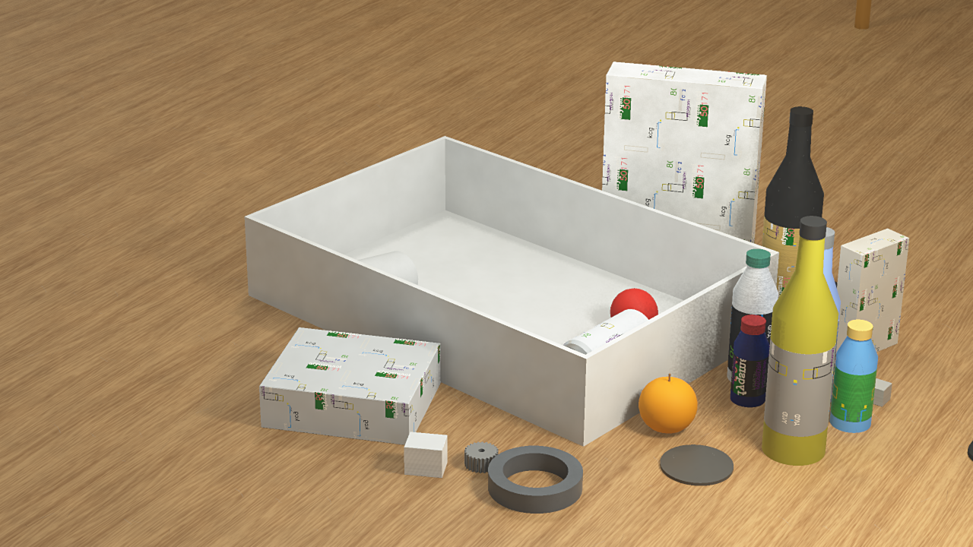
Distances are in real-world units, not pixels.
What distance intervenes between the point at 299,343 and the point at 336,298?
0.139m

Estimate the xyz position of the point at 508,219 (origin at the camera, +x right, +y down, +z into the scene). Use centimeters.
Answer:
(3.3, -8.0, 288.4)

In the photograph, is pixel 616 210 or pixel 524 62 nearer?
pixel 616 210

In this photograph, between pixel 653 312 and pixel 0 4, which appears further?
pixel 0 4

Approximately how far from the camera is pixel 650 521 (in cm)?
220.8

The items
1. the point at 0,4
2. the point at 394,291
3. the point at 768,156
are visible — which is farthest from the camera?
the point at 0,4

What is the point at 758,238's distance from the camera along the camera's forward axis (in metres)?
2.896

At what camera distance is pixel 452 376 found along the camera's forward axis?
2.475 meters

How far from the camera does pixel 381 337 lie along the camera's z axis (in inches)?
97.53

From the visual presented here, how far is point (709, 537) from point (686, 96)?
0.730 metres

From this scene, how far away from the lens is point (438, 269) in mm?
2785

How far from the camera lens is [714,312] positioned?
249.3cm

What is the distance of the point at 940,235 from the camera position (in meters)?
2.908

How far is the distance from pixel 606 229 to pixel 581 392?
0.481 meters

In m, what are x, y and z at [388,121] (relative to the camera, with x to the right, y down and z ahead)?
(-0.165, -0.258, 3.309)

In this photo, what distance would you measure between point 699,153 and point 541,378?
504 mm

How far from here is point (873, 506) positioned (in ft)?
7.348
